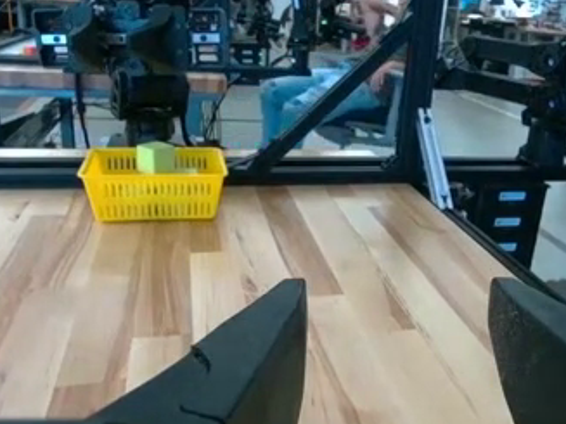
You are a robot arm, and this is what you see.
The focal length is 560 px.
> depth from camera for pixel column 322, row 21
about 1.958 m
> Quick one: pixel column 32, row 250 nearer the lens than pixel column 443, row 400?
no
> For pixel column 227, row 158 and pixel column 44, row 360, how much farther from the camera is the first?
about 0.389 m
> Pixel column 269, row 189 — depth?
about 0.765 m
